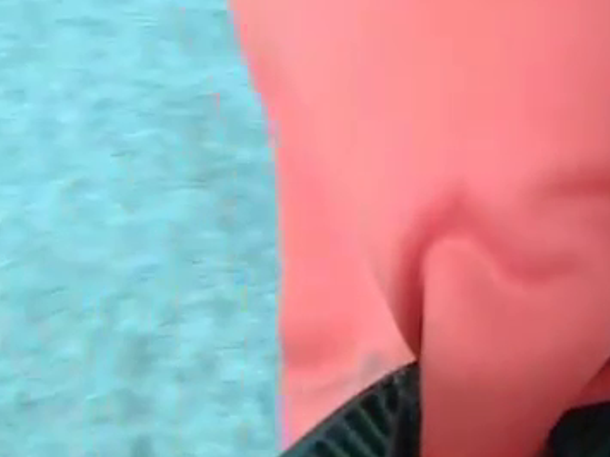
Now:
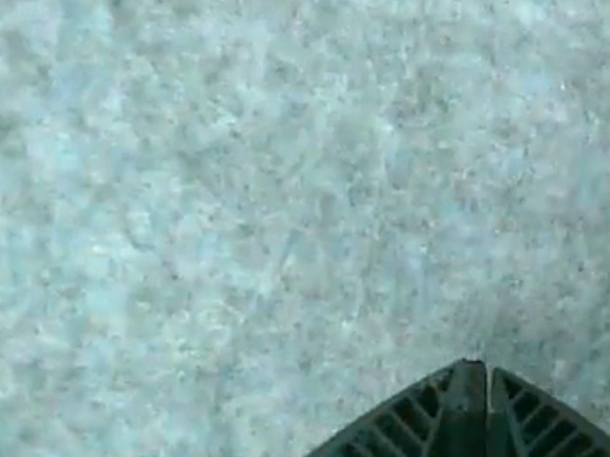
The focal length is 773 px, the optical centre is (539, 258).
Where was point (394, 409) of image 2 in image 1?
on the gripper
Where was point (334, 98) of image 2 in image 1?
out of view
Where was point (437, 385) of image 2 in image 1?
on the gripper
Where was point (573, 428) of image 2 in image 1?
on the gripper
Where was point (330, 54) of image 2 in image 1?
out of view
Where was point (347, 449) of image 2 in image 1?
on the gripper
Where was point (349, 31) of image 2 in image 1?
out of view
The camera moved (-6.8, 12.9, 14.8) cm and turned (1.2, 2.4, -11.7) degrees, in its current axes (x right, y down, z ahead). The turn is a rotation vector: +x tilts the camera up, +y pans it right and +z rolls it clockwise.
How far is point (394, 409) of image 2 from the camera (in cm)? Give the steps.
In image 1: it moves with the camera, so can't triangulate
Estimated depth ≈ 11.6 cm
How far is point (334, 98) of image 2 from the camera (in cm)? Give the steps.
In image 1: out of view, so can't triangulate
Estimated depth ≈ 14.0 cm
